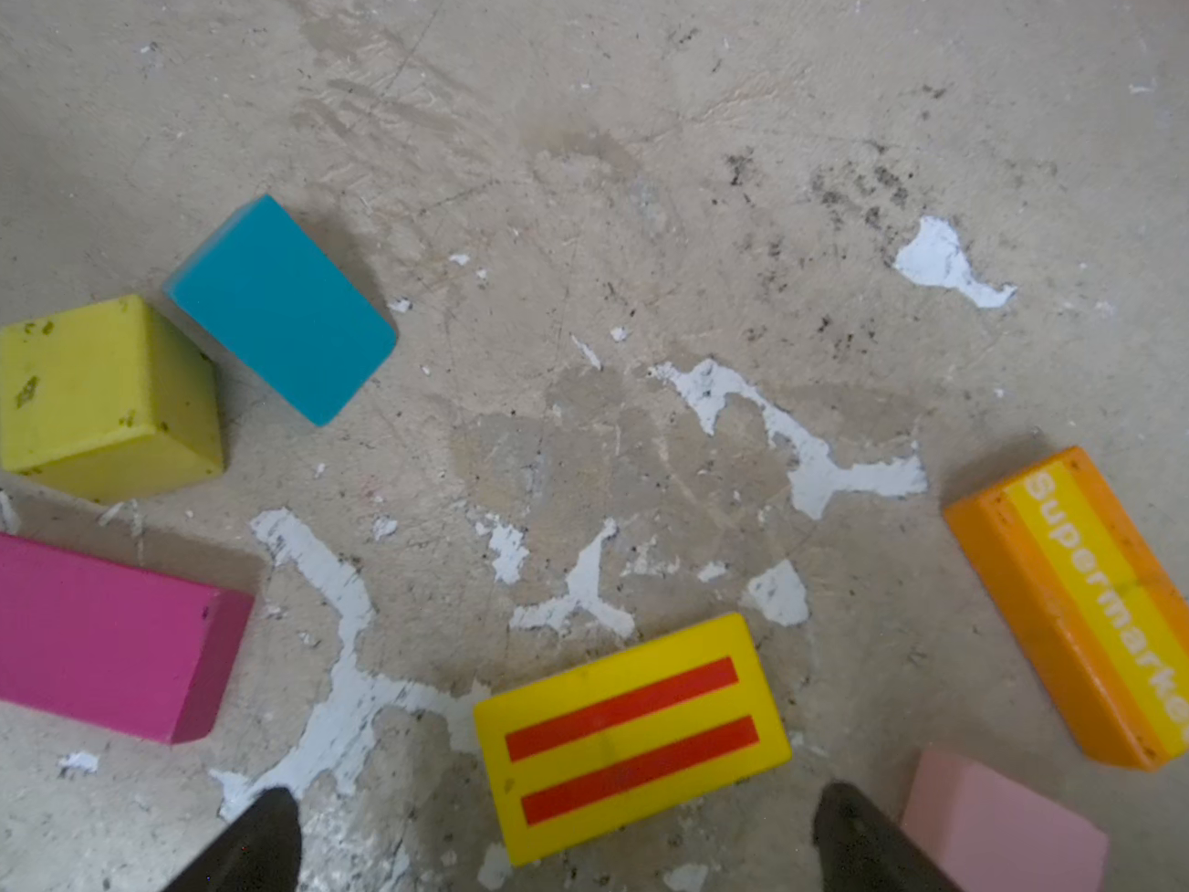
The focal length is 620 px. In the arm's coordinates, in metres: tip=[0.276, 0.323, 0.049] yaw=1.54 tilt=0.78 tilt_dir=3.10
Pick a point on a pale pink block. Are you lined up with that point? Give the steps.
Pale pink block: at (1009, 839)
Going straight down, the gripper lands at: (547, 798)
Gap right in the picture ≈ 0.087 m
Gap up in the picture ≈ -0.007 m
Picture right, in the arm's axes = (cos(yaw), sin(yaw)) = (cos(1.54), sin(1.54)) = (0.031, 1.000)
Picture up, in the arm's axes = (-sin(yaw), cos(yaw)) = (-1.000, 0.031)
Move = gap right · picture right + gap up · picture up = 0.087 · (0.031, 1.000) + (-0.007) · (-1.000, 0.031) = (0.010, 0.087) m
Goal = tip + move = (0.276, 0.323) + (0.010, 0.087) = (0.286, 0.410) m
Length of the move = √(0.010² + 0.087²) = 0.088 m
Lined up (within 0.02 m)? 0.088 ≥ 0.02, so no
